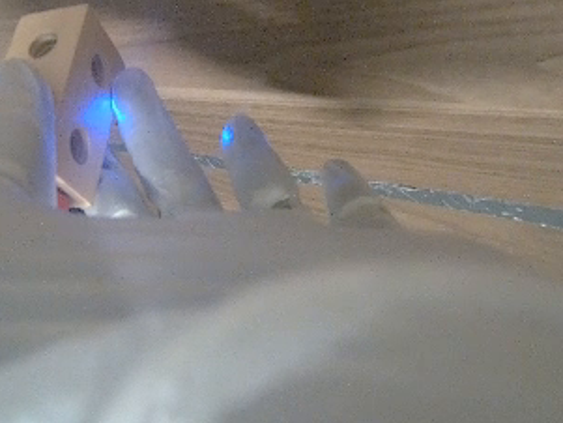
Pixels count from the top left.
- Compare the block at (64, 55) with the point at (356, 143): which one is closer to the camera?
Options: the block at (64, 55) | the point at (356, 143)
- the block at (64, 55)
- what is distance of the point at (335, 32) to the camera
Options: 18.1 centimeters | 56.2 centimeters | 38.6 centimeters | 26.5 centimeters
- 18.1 centimeters
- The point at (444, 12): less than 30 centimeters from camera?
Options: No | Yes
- Yes
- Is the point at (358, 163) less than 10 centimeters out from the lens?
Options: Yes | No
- No
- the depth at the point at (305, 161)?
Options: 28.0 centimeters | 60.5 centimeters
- 28.0 centimeters
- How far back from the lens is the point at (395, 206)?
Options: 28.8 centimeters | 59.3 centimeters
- 28.8 centimeters
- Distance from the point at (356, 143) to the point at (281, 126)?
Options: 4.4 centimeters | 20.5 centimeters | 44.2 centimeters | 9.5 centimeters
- 4.4 centimeters
